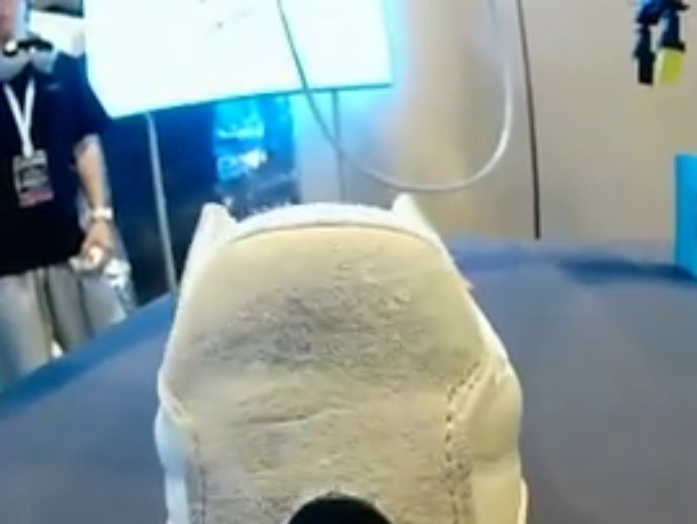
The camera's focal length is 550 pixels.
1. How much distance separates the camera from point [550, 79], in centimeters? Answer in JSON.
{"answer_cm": 170.1}
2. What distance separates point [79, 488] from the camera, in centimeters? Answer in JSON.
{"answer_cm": 22.8}
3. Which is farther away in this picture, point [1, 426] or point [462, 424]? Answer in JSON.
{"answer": "point [1, 426]"}
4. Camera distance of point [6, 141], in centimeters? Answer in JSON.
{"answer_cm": 112.7}
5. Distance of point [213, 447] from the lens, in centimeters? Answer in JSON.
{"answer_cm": 7.3}
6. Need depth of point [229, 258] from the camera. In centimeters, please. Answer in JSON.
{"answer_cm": 7.8}
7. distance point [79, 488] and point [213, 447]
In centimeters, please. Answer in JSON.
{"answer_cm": 20.8}
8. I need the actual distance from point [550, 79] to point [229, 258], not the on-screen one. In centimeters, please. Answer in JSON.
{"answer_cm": 187.7}
